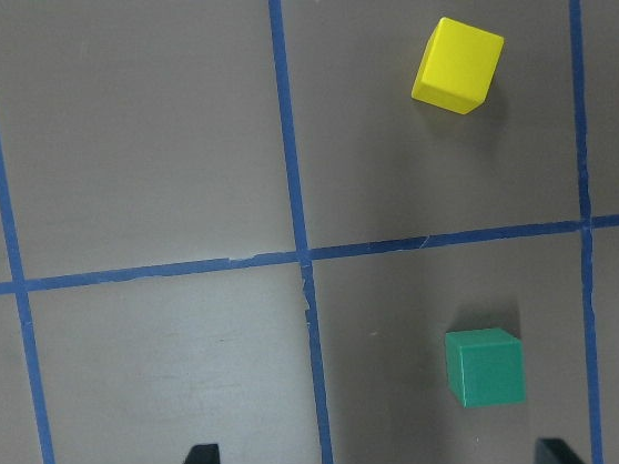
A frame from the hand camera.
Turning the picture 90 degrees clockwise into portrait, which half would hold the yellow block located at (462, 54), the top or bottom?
Bottom.
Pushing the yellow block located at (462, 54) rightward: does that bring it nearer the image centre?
No.
